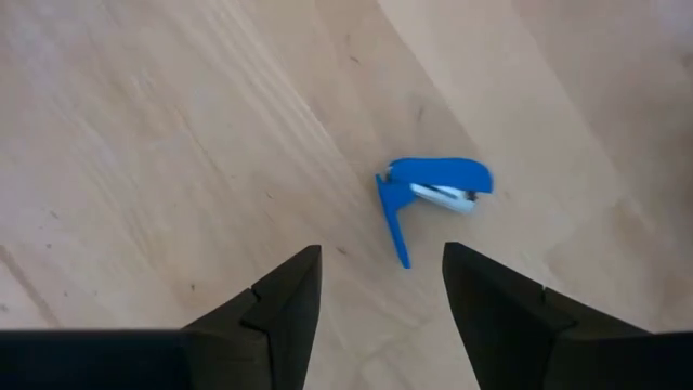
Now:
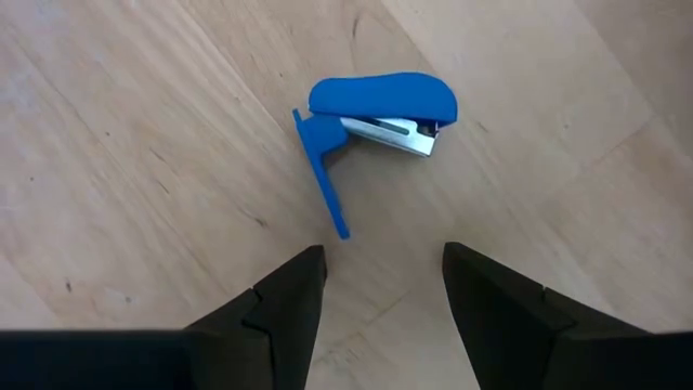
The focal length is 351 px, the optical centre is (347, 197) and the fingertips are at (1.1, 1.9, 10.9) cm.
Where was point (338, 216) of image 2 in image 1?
[403, 252]
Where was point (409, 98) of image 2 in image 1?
[461, 176]
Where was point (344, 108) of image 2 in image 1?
[416, 179]
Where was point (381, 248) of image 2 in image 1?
[428, 277]
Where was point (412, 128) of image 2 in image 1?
[459, 194]
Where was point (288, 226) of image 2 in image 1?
[362, 256]
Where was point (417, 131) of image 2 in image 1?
[463, 197]
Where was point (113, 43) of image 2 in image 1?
[244, 114]
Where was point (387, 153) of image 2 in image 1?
[439, 210]
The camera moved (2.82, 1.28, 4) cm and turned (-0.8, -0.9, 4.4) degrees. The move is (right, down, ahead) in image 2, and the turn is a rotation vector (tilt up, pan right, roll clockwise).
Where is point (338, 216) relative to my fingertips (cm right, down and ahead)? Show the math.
In image 1: (403, 252)
Lens distortion: small
Corrected for the turn = (403, 252) rotated by (0.8, 0.9, -4.4) degrees = (412, 242)
Disparity in x = 412 − 338 = 74 px
Pixels from centre = 412 − 347 = 65 px
Depth = (focal length × move right − pixels from centre × move ahead) ÷ disparity = (351 × 2.82 − 65 × 4) ÷ 74 = (989.82 − 260) ÷ 74 = 729.82 ÷ 74 = 9.9 cm
Right of the camera = (x − centre x) × depth ÷ focal length = (338 − 347) × 9.9 ÷ 351 = -0.3 cm
Down from the camera = (y − centre y) × depth ÷ focal length = (216 − 197) × 9.9 ÷ 351 = 0.5 cm
From the fingertips = (right, down, depth) − fingertips = (-0.3, 0.5, 9.9) − (1.1, 1.9, 10.9) = (-1.4, -1.4, -1.0) cm
If I closed now, would that point be between the fingertips? maybe
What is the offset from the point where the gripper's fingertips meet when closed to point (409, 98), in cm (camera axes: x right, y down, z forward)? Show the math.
In image 1: (461, 176)
Lens distortion: small
Corrected for the turn = (461, 176) rotated by (0.8, 0.9, -4.4) degrees = (465, 162)
Disparity in y = 162 − 98 = 64 px
Pixels from centre = 162 − 197 = -35 px
Depth = (focal length × move down − pixels from centre × move ahead) ÷ disparity = (351 × 1.28 − (-35) × 4) ÷ 64 = (449.28 − (-140)) ÷ 64 = 589.28 ÷ 64 = 9.2 cm
Right of the camera = (x − centre x) × depth ÷ focal length = (409 − 347) × 9.2 ÷ 351 = 1.6 cm
Down from the camera = (y − centre y) × depth ÷ focal length = (98 − 197) × 9.2 ÷ 351 = -2.6 cm
From the fingertips = (right, down, depth) − fingertips = (1.6, -2.6, 9.2) − (1.1, 1.9, 10.9) = (0.5, -4.5, -1.7) cm
If I closed now, would that point be between the fingertips? no
